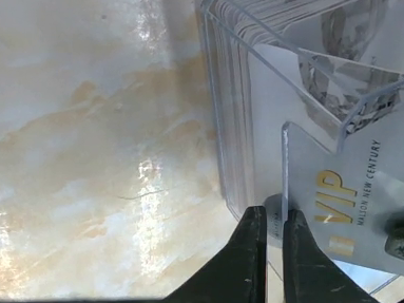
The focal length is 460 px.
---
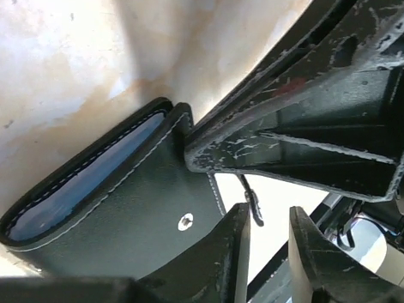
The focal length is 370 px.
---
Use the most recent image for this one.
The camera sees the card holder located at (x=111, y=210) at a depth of five inches.
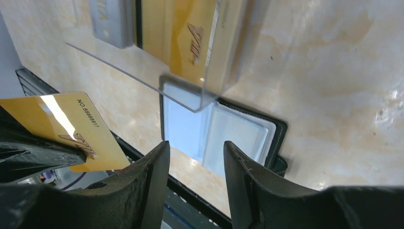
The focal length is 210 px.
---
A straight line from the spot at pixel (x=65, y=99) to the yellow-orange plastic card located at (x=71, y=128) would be one inch long.
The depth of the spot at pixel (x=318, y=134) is seven inches.
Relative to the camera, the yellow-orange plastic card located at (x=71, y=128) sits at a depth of five inches.
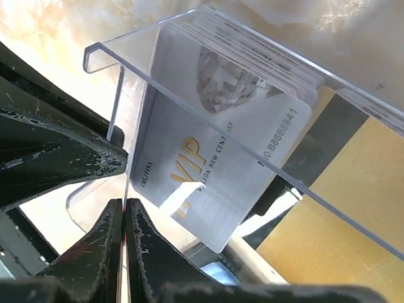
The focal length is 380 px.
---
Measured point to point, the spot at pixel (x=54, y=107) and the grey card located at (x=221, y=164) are three inches apart.
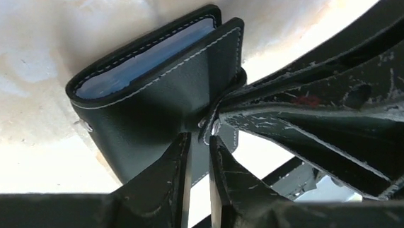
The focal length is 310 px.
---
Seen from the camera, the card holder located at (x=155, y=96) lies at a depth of five inches.
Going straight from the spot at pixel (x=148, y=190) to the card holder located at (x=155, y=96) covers two inches.
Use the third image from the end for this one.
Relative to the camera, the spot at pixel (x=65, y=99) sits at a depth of five inches.
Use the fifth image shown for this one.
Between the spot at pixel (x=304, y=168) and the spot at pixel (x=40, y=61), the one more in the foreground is the spot at pixel (x=40, y=61).
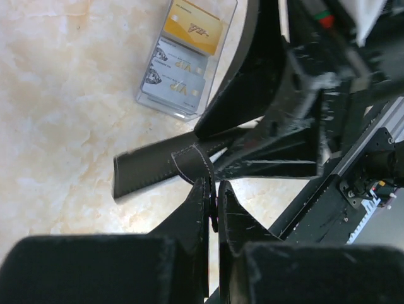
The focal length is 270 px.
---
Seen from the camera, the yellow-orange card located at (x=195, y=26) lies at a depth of sixteen inches.
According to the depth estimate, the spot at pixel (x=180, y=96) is sixteen inches from the camera.
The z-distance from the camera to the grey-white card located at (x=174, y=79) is sixteen inches.
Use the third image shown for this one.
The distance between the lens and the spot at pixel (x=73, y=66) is fifteen inches.
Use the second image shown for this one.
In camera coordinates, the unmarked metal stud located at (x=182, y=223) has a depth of seven inches.
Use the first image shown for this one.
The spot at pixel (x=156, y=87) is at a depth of five inches.
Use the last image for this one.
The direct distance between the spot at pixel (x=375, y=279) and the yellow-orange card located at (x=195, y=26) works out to seventeen inches.
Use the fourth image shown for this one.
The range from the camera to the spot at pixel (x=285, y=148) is five inches.
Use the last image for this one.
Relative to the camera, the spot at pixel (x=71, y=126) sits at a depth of fifteen inches.
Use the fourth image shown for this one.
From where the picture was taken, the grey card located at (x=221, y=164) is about six inches away.
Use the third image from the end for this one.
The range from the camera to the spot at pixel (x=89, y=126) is six inches.
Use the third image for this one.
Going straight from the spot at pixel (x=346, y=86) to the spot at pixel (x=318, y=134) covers two inches.
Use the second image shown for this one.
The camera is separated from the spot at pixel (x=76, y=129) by five inches.
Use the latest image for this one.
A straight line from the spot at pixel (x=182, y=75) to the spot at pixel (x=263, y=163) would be eleven inches long.
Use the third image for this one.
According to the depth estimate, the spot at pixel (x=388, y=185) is six inches from the camera.
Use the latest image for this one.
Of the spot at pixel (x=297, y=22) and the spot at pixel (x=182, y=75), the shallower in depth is the spot at pixel (x=297, y=22).
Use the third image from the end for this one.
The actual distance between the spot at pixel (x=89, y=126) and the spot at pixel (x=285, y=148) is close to three inches.
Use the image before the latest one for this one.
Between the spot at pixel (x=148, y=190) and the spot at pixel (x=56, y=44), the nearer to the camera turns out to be the spot at pixel (x=148, y=190).
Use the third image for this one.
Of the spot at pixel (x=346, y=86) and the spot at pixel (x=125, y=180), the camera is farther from the spot at pixel (x=346, y=86).
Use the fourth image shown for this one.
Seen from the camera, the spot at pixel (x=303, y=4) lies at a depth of five inches.
